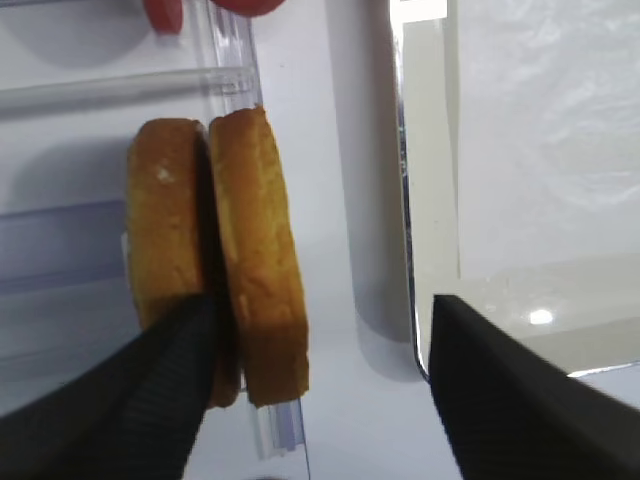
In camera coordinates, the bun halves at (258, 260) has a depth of 4.7 in.
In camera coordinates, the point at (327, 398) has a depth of 10.0 in.
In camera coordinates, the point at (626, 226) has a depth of 10.0 in.
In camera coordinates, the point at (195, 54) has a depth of 8.0 in.
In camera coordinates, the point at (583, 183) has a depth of 9.6 in.
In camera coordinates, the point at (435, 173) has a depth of 9.1 in.
